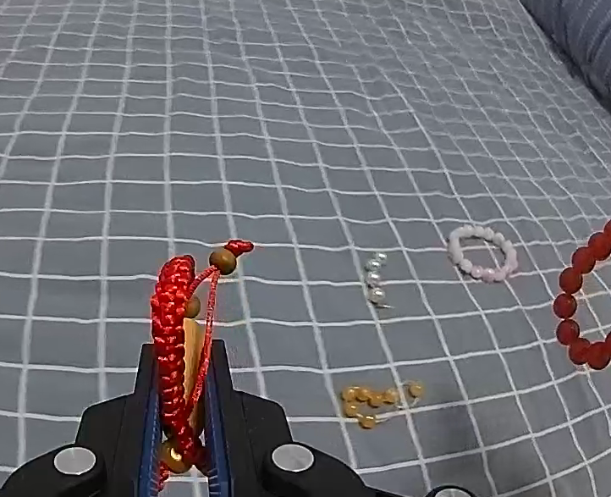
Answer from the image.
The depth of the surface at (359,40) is 29.7 inches.
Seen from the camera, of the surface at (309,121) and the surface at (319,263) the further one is the surface at (309,121).
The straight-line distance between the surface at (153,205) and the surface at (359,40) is 19.4 inches.
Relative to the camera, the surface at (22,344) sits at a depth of 11.5 inches.
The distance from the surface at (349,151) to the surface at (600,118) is 23.9 inches.
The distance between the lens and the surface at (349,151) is 21.3 inches.
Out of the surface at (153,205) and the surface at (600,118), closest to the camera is the surface at (153,205).
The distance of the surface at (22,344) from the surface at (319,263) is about 9.0 inches.
